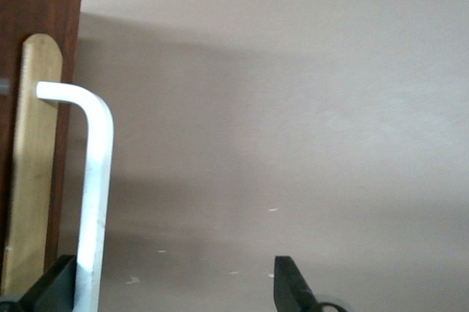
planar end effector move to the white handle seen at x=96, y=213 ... Left 3.3 centimeters / up 3.6 centimeters
